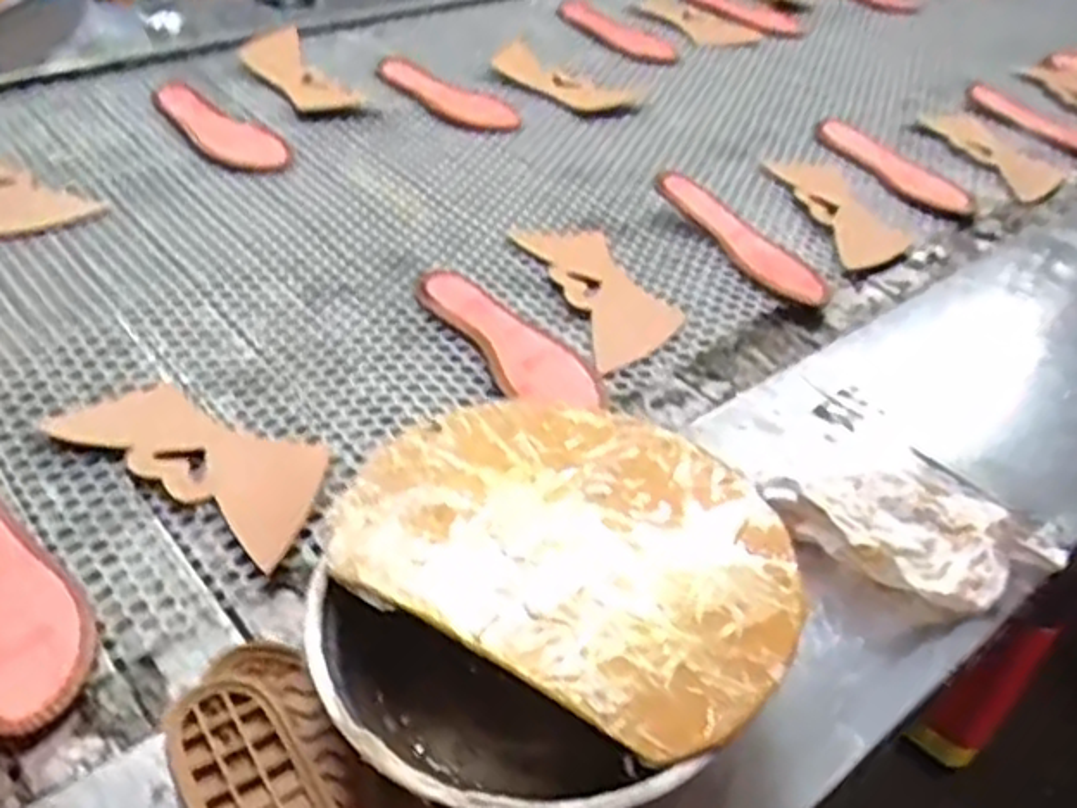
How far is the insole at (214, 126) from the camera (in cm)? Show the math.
Edges: (153, 93), (288, 165)
True size ≈ 16.7 cm
Size in pixels = sqrt((288 - 153)^2 + (165 - 93)^2) = 153 px
Focal length ≈ 970 px
Distance from the camera = focal length * true size / size in pixels = 970 * 16.7 / 153 = 105.9 cm
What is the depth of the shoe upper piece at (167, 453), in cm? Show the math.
Edges: (46, 418), (278, 564)
True size ≈ 18.8 cm
Size in pixels = sqrt((278 - 46)^2 + (564 - 418)^2) = 274 px
Distance from the camera = focal length * true size / size in pixels = 970 * 18.8 / 274 = 66.6 cm
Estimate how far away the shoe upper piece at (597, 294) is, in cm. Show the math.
Edges: (515, 229), (612, 373)
True size ≈ 15.7 cm
Size in pixels = sqrt((612 - 515)^2 + (373 - 229)^2) = 174 px
Distance from the camera = focal length * true size / size in pixels = 970 * 15.7 / 174 = 87.5 cm
